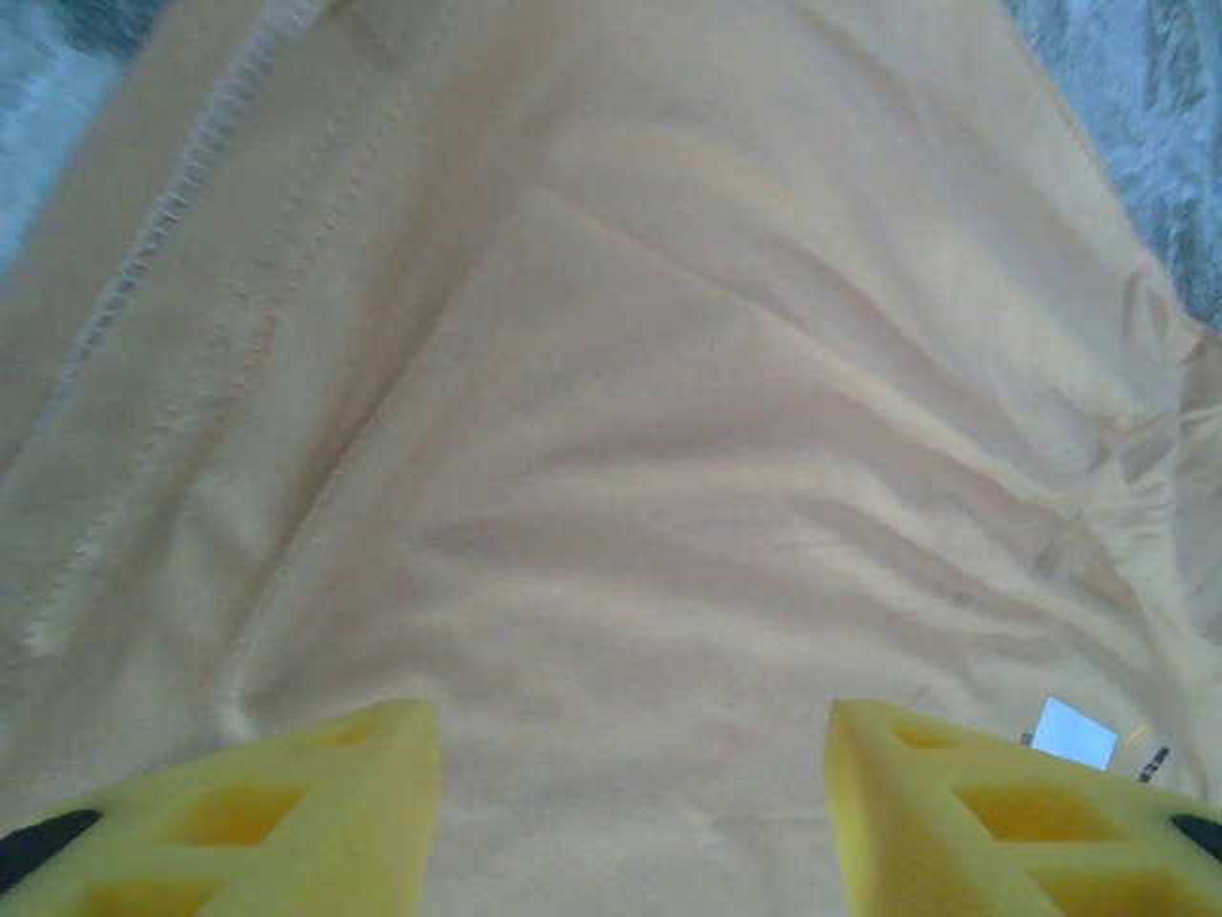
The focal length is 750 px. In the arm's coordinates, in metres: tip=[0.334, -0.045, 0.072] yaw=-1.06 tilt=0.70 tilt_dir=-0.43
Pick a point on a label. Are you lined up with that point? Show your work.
Label: at (1074, 732)
Where the gripper would land if it went straight down: (459, 631)
Error right in the image ≈ 0.235 m
Error up in the image ≈ -0.078 m
Image right, in the arm's axes = (cos(yaw), sin(yaw)) = (cos(-1.06), sin(-1.06)) = (0.489, -0.872)
Image up, in the arm's axes = (-sin(yaw), cos(yaw)) = (0.872, 0.489)
Move = error right × image right + error up × image up = 0.235 × (0.489, -0.872) + (-0.078) × (0.872, 0.489) = (0.047, -0.243) m
Goal = tip + move = (0.334, -0.045) + (0.047, -0.243) = (0.381, -0.288) m
Length of the move = √(0.047² + (-0.243)²) = 0.248 m
Lined up (within 0.02 m)? 0.248 ≥ 0.02, so no
